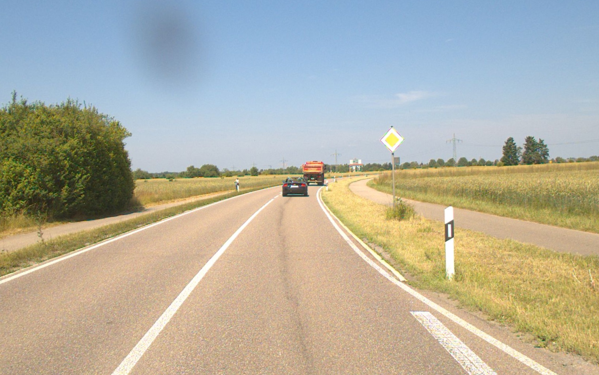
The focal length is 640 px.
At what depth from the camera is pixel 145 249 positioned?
524 inches

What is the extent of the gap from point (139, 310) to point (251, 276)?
272 centimetres

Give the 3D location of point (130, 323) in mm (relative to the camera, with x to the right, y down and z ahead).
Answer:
(-1774, 1356, 6688)

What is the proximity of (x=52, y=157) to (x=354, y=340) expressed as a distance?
26517mm

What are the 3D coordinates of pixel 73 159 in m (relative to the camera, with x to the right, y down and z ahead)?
(-11.07, -1.31, 30.98)

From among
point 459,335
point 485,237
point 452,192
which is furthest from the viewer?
point 452,192

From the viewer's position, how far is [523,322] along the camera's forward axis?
6.76m

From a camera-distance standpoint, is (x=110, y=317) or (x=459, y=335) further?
(x=110, y=317)

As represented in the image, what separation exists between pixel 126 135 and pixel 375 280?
31.3 meters

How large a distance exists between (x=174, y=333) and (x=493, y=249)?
27.9ft

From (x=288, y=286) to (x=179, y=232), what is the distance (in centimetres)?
889

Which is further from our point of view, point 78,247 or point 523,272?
point 78,247

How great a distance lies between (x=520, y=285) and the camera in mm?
9930

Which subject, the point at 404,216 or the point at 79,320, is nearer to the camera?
the point at 79,320

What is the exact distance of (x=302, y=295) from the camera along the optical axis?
8375 mm

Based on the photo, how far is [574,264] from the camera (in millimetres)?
10743

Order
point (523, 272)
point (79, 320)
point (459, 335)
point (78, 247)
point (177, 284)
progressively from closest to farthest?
point (459, 335) → point (79, 320) → point (177, 284) → point (523, 272) → point (78, 247)

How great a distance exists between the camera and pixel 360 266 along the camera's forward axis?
36.2ft

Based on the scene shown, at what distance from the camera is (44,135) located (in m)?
30.1

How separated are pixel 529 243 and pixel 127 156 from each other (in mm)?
29998

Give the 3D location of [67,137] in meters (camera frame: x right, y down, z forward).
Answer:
(-11.73, -2.40, 31.99)

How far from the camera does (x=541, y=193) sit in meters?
24.2

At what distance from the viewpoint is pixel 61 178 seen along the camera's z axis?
2979cm
